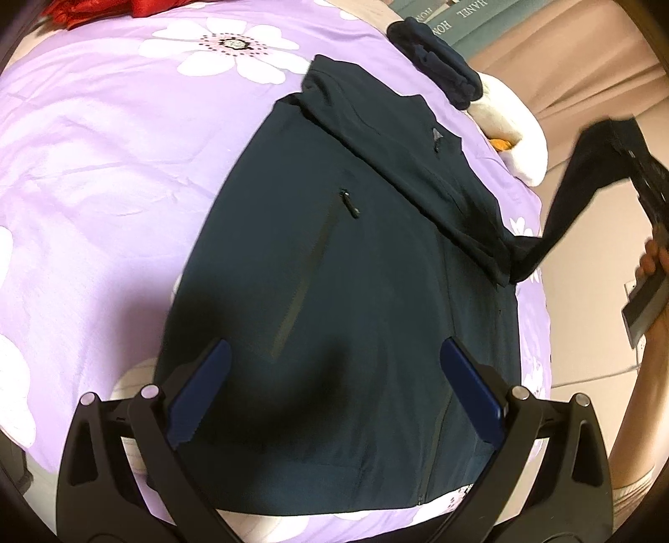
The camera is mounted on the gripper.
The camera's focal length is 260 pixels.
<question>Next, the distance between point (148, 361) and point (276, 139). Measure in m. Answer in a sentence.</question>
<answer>The direct distance between point (148, 361) and point (276, 139) works out to 0.208 m.</answer>
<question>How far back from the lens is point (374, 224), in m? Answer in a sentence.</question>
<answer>From the lens, point (374, 224) is about 0.252 m away.</answer>
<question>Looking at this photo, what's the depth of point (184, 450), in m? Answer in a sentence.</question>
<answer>Relative to the camera, point (184, 450) sits at a depth of 0.096 m.</answer>
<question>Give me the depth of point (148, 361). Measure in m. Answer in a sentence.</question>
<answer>Seen from the camera, point (148, 361) lies at a depth of 0.110 m.</answer>
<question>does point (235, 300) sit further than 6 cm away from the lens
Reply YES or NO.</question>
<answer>YES</answer>
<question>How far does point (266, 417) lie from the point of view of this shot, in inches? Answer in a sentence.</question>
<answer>The estimated depth of point (266, 417) from the camera is 5.2 in.</answer>
